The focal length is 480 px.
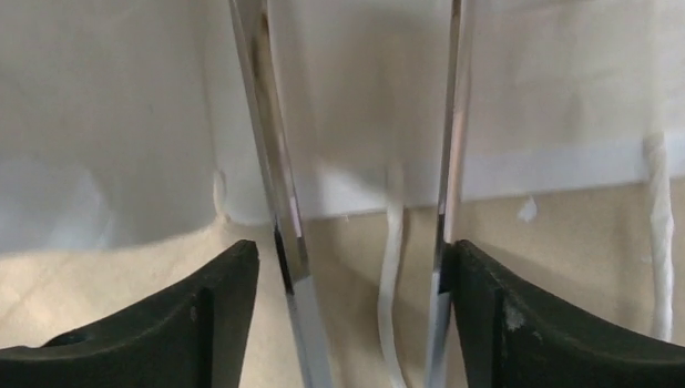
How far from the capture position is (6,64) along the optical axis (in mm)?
190

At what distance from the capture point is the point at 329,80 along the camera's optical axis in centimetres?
15.7

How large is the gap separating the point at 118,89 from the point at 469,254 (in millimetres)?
135

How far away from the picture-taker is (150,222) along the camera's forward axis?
17.8cm

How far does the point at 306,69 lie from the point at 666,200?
11.6 cm

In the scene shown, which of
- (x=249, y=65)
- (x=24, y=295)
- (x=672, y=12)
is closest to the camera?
(x=672, y=12)

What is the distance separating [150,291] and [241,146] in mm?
70

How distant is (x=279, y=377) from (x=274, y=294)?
0.102 ft

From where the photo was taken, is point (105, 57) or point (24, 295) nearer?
point (105, 57)

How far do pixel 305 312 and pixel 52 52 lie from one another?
0.14 meters

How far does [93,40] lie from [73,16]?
0.044ft

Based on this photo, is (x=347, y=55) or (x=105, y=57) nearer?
(x=347, y=55)

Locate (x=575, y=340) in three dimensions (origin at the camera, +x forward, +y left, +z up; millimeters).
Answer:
(71, -36, -22)

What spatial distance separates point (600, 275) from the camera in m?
0.14

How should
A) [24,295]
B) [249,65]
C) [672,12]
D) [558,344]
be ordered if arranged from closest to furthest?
[558,344] → [672,12] → [249,65] → [24,295]

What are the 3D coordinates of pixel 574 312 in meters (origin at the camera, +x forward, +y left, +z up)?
(0.088, -0.044, -0.022)

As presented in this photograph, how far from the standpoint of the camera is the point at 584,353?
6.3cm

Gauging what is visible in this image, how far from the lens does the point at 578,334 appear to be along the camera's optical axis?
7.6 centimetres

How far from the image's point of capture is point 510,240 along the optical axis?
0.476ft

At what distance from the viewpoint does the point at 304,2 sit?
0.16 metres

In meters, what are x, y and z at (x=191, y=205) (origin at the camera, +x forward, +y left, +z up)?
(0.173, 0.054, -0.004)

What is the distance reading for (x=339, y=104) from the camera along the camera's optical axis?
156mm

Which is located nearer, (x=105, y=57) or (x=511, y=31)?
(x=511, y=31)
